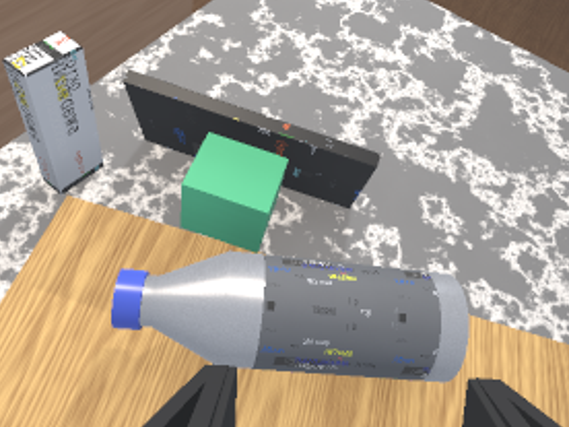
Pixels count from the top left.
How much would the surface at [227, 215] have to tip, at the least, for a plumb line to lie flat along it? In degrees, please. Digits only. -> 0
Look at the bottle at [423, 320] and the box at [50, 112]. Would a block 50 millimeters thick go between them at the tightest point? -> Yes.
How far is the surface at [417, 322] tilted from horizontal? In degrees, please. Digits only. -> 22
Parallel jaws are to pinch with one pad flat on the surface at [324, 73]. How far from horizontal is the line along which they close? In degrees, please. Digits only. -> 90
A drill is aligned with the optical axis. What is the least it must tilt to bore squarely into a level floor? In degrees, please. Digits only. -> 35
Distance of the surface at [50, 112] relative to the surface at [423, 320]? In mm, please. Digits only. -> 221
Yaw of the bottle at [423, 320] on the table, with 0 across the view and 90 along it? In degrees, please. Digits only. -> 1
